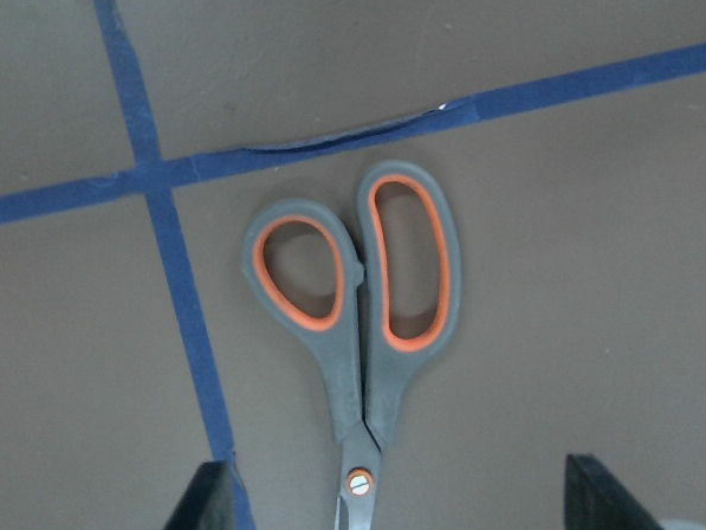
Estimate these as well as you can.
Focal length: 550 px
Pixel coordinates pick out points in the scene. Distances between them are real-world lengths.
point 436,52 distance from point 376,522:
182 mm.
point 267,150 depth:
199 mm.
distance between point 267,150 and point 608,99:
125 mm.
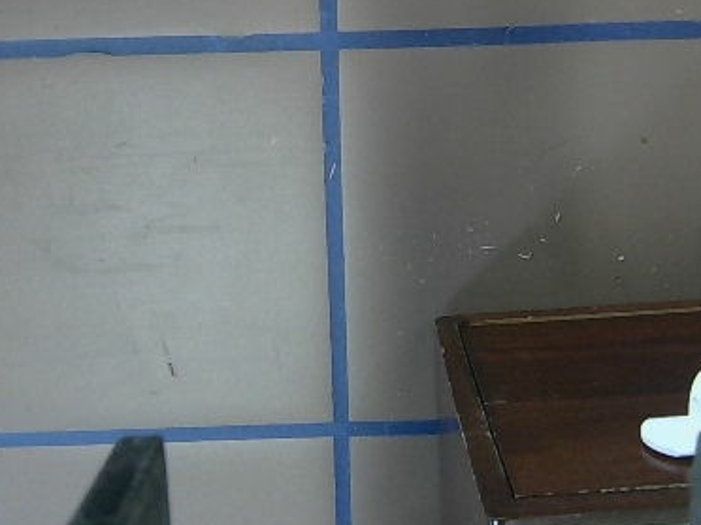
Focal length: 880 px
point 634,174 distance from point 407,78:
141 mm.
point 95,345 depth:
534 mm.
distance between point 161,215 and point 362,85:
138 mm.
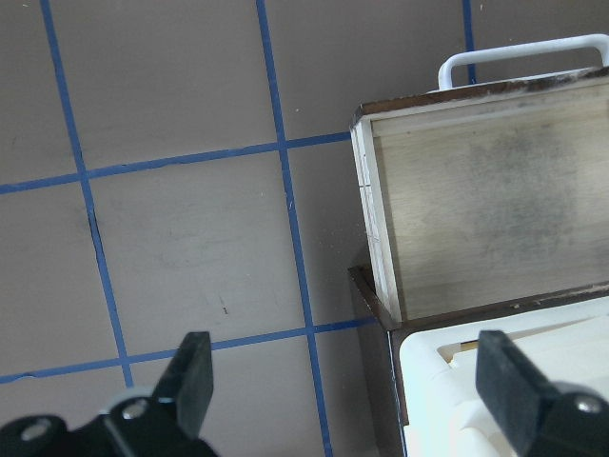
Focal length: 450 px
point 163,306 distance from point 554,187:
462 mm.
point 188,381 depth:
118 mm.
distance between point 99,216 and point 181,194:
102 mm.
